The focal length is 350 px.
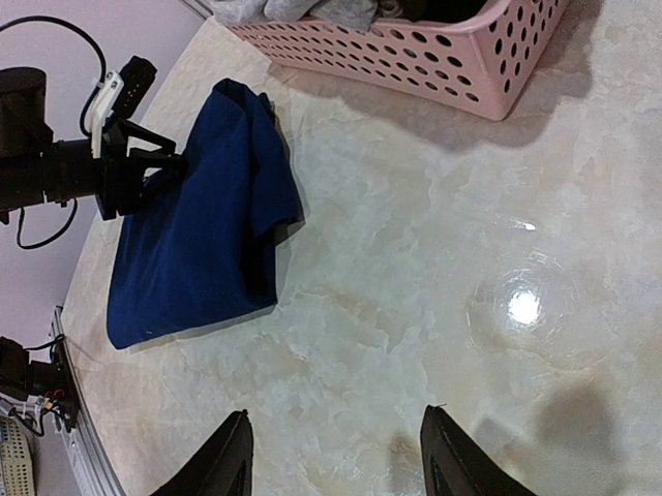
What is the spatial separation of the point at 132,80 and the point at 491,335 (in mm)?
322

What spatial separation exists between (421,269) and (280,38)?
219 millimetres

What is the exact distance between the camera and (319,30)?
0.210 m

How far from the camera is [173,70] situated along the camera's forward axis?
593 mm

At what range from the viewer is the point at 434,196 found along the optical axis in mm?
200

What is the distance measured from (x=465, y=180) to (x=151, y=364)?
1.077 ft

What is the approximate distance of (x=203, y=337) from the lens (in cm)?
27.8

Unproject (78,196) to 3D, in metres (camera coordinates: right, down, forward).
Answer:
(-0.243, -0.048, 0.274)

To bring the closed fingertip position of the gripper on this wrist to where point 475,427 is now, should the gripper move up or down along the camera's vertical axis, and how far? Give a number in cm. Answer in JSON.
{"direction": "down", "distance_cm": 3.5}

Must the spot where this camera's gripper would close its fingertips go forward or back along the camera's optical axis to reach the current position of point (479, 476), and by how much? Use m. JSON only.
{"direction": "back", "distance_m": 0.037}

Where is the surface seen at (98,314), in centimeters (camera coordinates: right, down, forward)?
(-34.2, 10.0, 43.3)

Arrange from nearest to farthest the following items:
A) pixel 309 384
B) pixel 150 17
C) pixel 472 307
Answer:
pixel 472 307
pixel 309 384
pixel 150 17

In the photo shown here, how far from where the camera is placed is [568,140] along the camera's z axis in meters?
0.161

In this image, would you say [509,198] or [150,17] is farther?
[150,17]

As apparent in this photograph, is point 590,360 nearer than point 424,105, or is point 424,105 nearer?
point 590,360

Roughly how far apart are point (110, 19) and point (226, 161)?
57.4 centimetres

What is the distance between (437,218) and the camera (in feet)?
0.641

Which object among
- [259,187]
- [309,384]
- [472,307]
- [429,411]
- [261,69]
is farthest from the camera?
[261,69]

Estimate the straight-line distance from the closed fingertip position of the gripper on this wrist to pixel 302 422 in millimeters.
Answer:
123

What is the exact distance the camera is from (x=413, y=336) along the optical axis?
18.1 cm

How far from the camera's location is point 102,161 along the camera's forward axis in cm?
26.8

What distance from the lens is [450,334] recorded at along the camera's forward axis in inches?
6.71

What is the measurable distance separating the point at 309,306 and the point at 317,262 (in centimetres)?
2.9

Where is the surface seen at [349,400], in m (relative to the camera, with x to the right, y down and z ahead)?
(0.009, 0.088, 0.189)

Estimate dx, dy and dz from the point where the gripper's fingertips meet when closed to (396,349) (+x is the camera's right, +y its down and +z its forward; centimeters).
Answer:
(3.3, 0.3, 9.1)

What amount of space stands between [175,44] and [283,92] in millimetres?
509

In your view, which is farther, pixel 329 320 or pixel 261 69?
pixel 261 69
